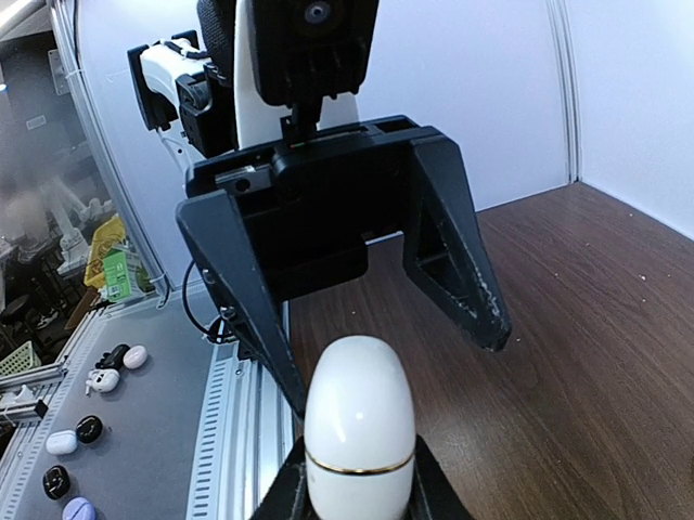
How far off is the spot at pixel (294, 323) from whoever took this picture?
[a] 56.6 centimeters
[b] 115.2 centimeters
a
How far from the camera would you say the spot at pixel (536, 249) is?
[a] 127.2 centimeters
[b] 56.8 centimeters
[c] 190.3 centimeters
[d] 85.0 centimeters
b
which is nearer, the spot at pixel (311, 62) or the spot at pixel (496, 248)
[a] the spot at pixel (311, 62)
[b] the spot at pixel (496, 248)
a
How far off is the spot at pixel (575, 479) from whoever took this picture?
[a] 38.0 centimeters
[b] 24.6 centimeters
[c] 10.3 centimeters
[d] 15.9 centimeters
b
